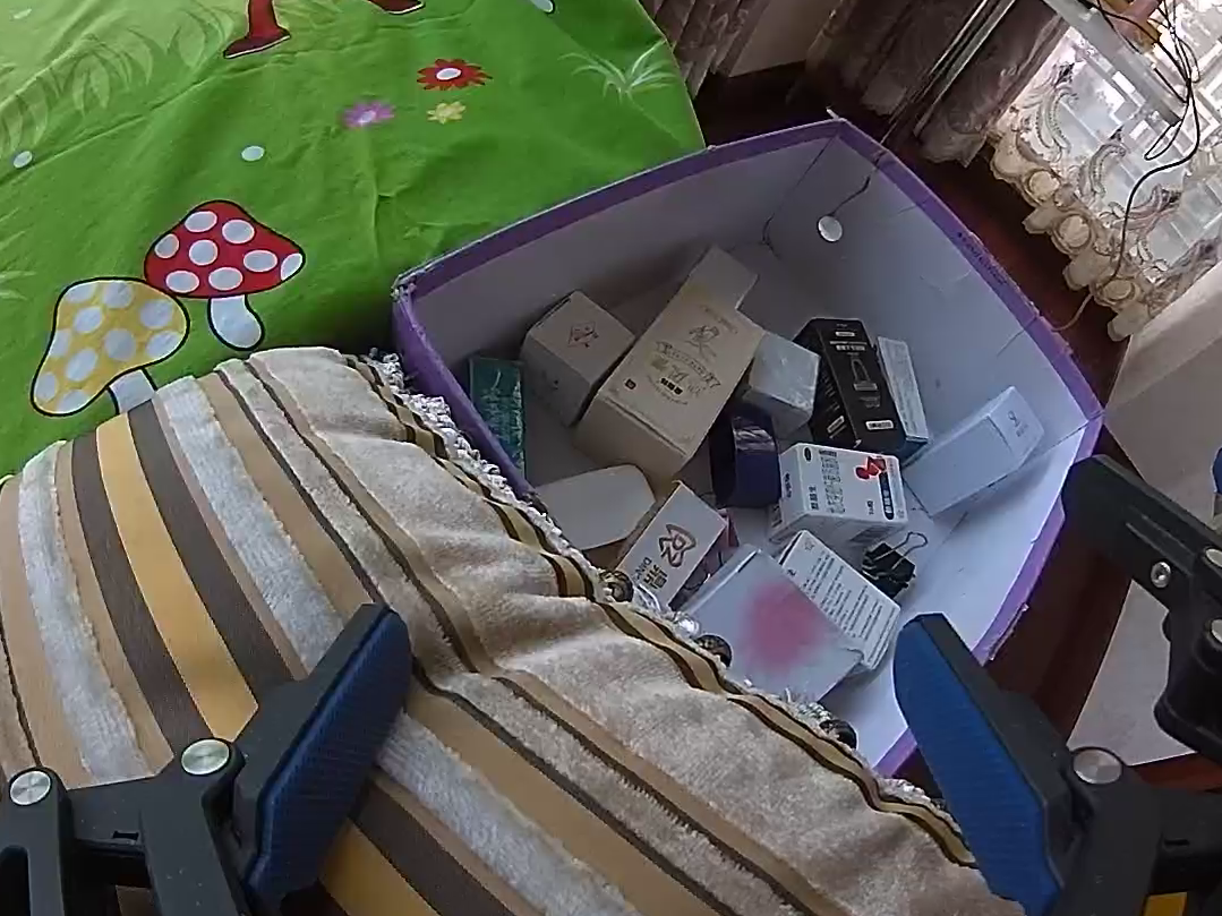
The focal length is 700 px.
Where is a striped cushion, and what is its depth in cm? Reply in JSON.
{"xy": [601, 861], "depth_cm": 8.3}
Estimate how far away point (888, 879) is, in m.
0.091
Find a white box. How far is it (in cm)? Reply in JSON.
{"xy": [577, 344], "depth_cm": 32.8}
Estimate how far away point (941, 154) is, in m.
1.498
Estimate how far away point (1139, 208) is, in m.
1.211
